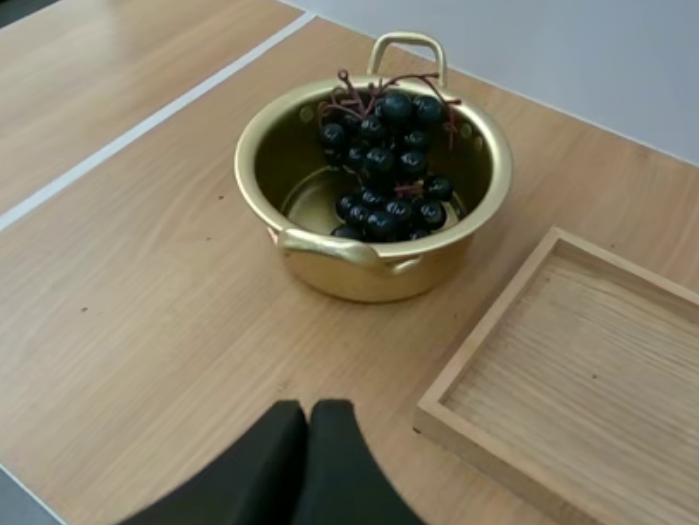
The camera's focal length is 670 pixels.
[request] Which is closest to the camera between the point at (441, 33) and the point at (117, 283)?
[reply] the point at (117, 283)
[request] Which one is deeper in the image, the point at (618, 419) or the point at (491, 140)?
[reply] the point at (491, 140)
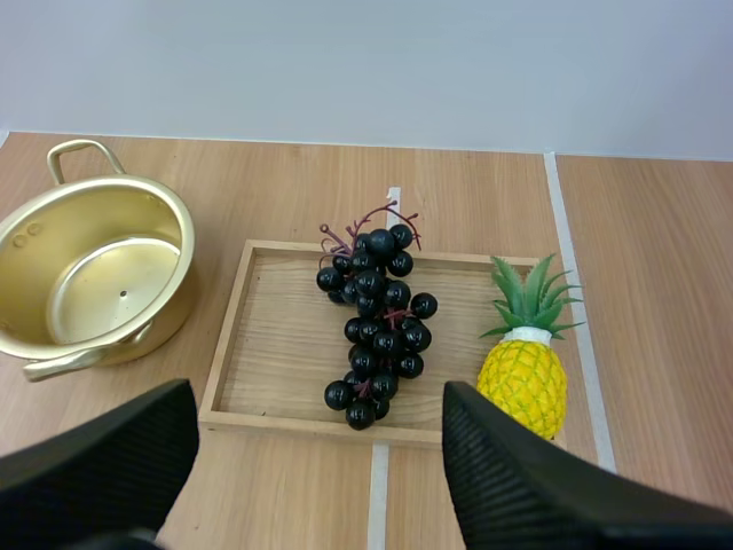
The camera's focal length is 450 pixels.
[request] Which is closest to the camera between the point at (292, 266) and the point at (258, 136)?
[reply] the point at (292, 266)
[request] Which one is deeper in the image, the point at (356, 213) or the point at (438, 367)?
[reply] the point at (356, 213)
